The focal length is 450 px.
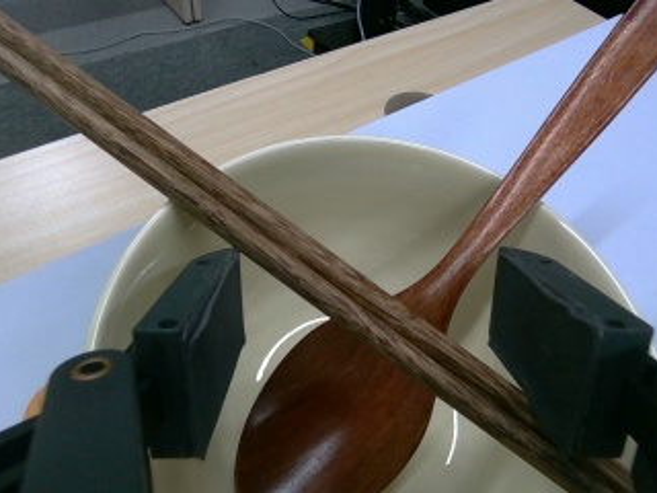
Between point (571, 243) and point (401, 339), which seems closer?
point (401, 339)

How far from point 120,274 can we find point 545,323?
8.3cm

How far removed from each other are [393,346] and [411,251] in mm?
71

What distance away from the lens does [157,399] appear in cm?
6.5

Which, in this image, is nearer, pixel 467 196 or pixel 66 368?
pixel 66 368

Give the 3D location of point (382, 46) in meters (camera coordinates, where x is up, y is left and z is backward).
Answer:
(0.146, -0.040, -0.323)

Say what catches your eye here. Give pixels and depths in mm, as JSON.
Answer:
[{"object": "brown wooden spoon", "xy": [350, 411], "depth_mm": 120}]

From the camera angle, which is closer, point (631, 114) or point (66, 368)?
point (66, 368)

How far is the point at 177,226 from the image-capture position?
0.346 feet

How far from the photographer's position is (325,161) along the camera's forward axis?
0.414ft

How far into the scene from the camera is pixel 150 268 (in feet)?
0.332

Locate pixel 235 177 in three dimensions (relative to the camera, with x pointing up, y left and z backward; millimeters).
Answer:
(18, 24, -117)

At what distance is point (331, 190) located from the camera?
132mm

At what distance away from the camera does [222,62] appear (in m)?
1.363

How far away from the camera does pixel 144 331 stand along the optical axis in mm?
65

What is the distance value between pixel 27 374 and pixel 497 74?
11.32 inches

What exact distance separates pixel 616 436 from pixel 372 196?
0.087m

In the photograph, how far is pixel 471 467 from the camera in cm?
13.3
